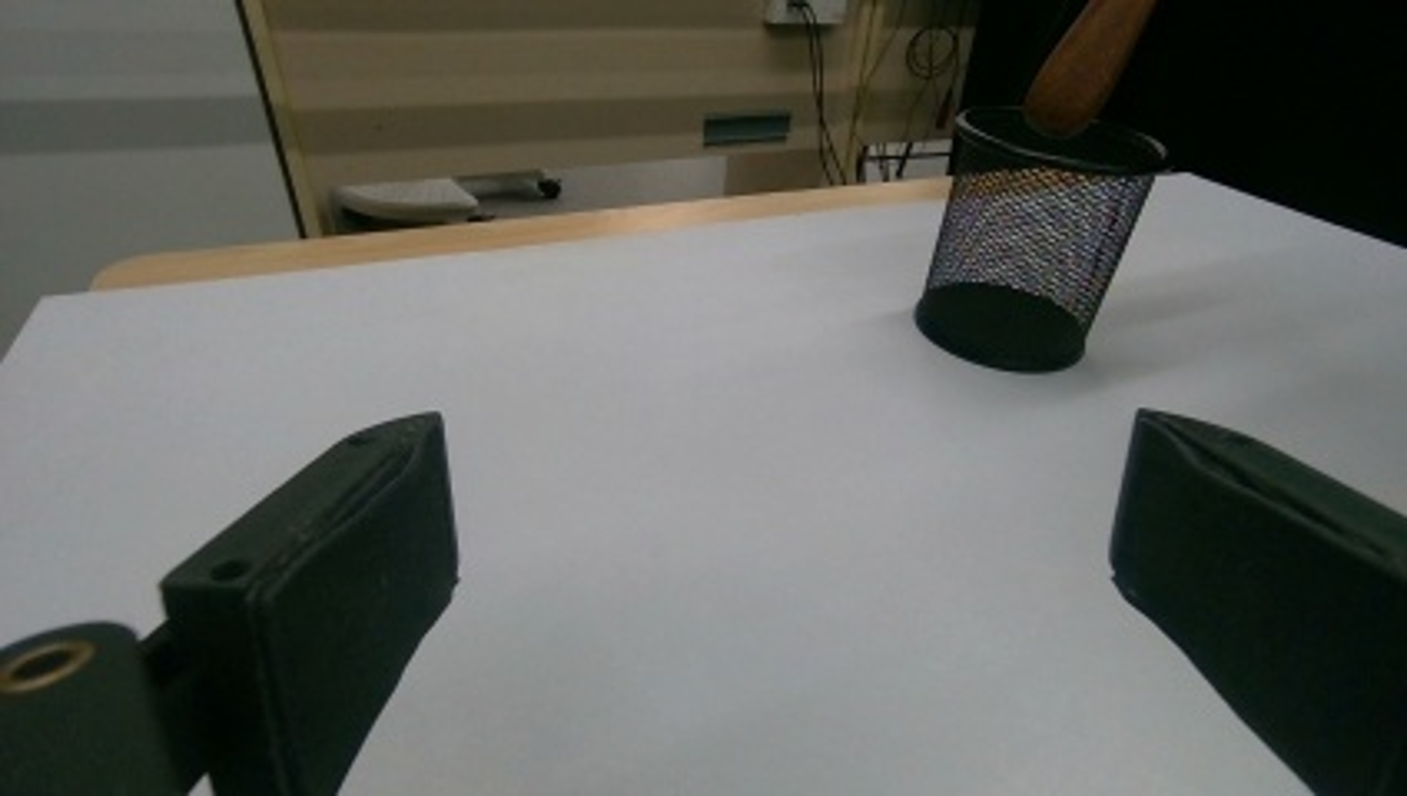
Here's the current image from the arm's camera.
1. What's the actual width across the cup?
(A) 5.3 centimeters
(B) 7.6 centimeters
(B) 7.6 centimeters
